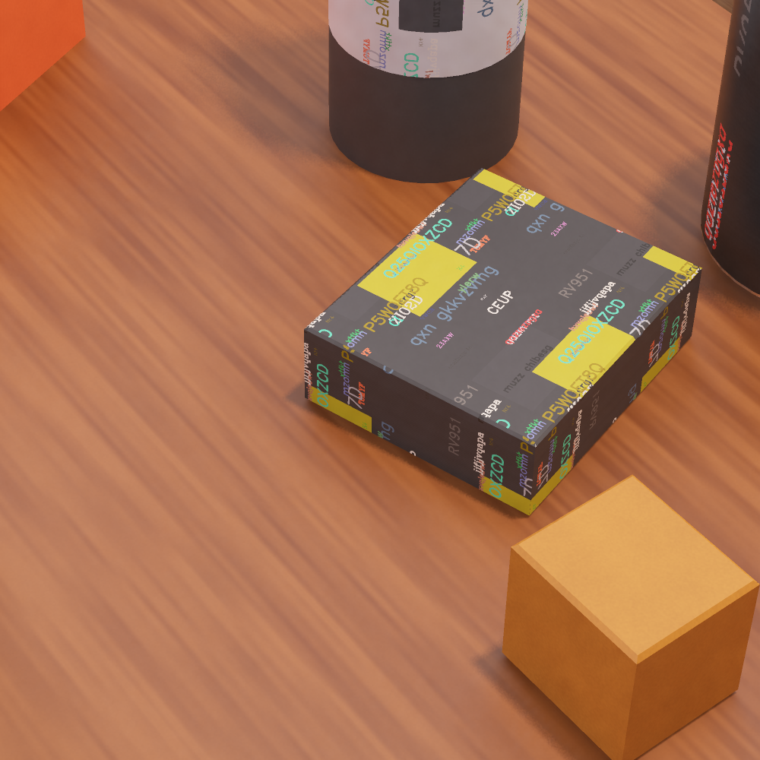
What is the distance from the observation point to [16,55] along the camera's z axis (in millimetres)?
692

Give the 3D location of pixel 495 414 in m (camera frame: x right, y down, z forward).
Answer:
(0.030, 0.009, 0.563)

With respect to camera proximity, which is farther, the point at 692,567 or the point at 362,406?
the point at 362,406

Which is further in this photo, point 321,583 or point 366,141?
point 366,141

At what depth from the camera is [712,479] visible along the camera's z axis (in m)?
0.586

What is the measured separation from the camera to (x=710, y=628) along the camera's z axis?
19.82 inches

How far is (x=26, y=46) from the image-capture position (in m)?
0.695

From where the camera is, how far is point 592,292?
1.958 feet

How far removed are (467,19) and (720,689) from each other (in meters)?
0.214

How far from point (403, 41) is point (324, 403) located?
0.113m

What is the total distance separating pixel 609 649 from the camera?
49.7cm

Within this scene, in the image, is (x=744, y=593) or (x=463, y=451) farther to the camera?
(x=463, y=451)

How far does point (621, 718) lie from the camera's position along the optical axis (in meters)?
0.506

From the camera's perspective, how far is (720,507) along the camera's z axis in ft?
1.898

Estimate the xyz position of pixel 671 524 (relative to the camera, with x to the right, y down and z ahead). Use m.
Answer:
(0.069, 0.034, 0.518)

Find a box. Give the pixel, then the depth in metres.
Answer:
(501, 337), 0.584 metres

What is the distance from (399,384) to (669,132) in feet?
0.543

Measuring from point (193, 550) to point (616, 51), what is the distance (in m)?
0.252
